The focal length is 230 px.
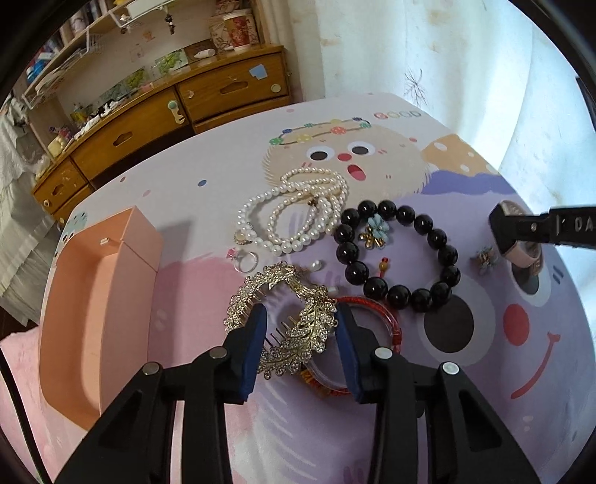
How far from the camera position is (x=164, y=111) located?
20.93 inches

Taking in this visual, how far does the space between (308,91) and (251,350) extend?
0.63m

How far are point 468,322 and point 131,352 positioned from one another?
23.1 cm

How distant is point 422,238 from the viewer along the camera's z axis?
0.508 feet

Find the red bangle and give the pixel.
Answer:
(376, 317)

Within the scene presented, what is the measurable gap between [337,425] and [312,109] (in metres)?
0.36

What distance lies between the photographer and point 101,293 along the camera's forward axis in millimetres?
165

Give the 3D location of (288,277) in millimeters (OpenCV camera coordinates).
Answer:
(-5, 15, 142)

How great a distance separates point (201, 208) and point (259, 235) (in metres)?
0.07

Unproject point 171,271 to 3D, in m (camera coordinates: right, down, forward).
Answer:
(-0.104, 0.016, 0.171)

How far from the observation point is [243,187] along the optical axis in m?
0.21

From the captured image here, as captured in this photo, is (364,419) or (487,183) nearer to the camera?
(364,419)

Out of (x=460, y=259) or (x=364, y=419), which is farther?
(x=460, y=259)

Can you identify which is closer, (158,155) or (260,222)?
(260,222)

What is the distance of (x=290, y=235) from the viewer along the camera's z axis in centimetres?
17.3

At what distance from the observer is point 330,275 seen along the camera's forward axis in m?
0.15

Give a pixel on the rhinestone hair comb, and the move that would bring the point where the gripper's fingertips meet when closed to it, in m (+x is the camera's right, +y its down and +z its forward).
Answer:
[287,317], offset (-0.006, 0.005, 0.006)

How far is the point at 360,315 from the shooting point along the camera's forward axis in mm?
134

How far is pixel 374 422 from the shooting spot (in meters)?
0.10
